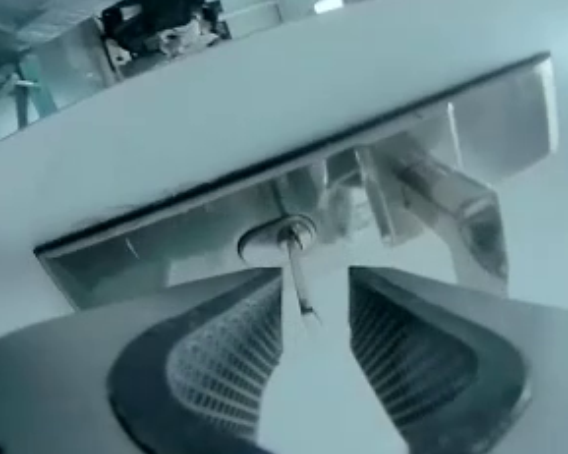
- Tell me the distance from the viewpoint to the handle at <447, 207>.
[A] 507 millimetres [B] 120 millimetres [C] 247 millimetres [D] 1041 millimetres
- [B]
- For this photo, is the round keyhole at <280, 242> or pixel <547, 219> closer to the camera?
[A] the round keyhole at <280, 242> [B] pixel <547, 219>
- [A]
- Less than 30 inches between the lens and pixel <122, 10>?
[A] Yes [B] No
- [B]
